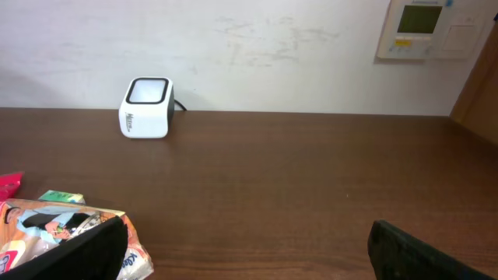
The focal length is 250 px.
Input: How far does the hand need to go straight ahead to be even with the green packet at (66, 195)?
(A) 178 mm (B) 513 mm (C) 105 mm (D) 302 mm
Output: A
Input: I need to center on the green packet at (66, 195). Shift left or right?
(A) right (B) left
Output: B
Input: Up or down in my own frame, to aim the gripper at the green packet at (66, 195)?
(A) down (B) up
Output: A
